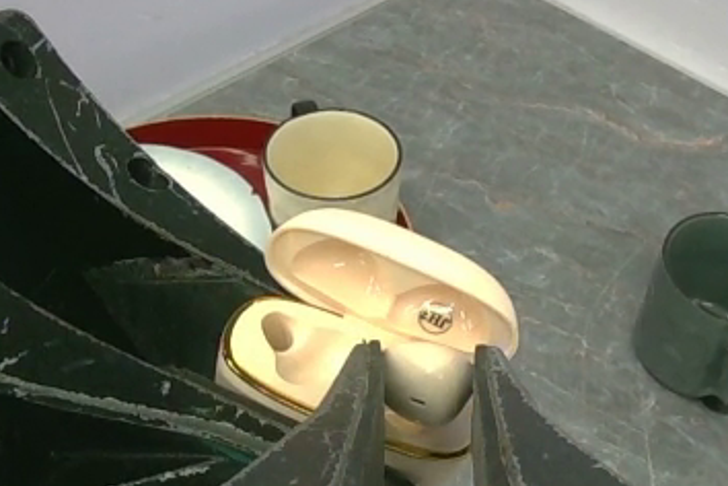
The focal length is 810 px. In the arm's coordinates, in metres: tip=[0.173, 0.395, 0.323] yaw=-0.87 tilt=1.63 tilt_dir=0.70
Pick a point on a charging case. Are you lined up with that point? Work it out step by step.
Charging case: at (303, 357)
Where the gripper would land, going straight down: (431, 369)
Offset right in the picture: about -0.025 m
Offset up in the picture: about 0.005 m
Picture right, in the arm's axes = (cos(yaw), sin(yaw)) = (cos(-0.87), sin(-0.87)) = (0.645, -0.764)
Picture up, in the arm's axes = (-sin(yaw), cos(yaw)) = (0.764, 0.645)
Move = offset right * picture right + offset up * picture up = -0.025 * (0.645, -0.764) + 0.005 * (0.764, 0.645) = (-0.012, 0.022) m
Target = tip + move = (0.173, 0.395) + (-0.012, 0.022) = (0.161, 0.417) m
Distance to move = sqrt((-0.012)^2 + 0.022^2) = 0.025 m
Lined up (within 0.02 m)? 0.025 >= 0.02, so no
